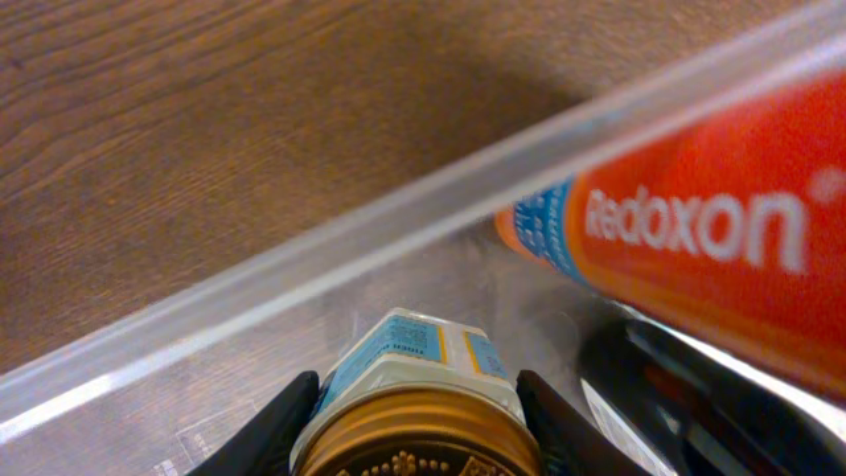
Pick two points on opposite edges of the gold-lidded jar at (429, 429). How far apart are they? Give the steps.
True size ≈ 3.2 cm
Edges: (316, 429), (526, 429)
Size in the image = 526 − 316 = 210 px
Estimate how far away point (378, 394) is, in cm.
6.5
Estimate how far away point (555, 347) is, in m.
0.151
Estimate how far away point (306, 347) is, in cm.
14.8
